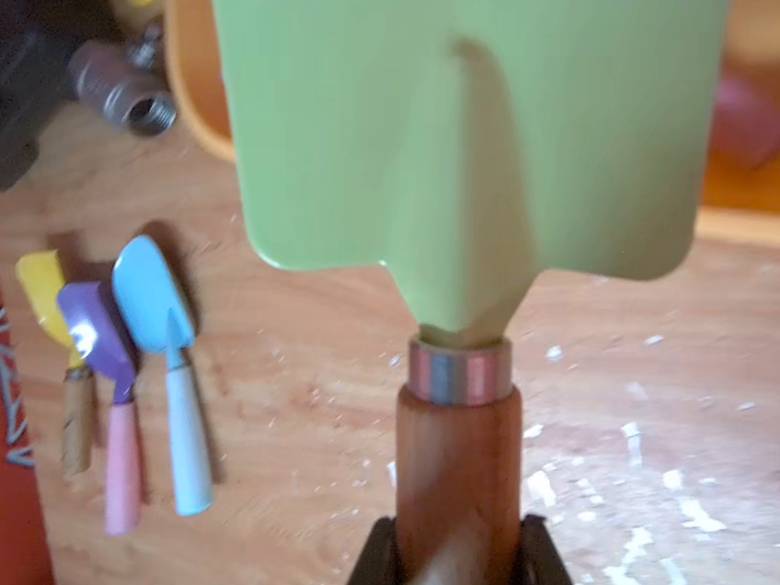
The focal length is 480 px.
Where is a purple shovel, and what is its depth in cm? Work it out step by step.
Position in the image: (104, 346)
Edges: (87, 282), (138, 523)
Size in the image = sqrt((138 - 87)^2 + (523 - 282)^2) = 246 px
Physical size: about 20.3 cm
Depth = focal length * physical size / size in the image = 480 * 20.3 / 246 = 39.6 cm
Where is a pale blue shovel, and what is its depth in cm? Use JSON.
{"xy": [147, 292], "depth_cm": 38.1}
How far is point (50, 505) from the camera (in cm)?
52.4
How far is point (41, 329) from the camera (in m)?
0.48
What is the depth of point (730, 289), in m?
0.22
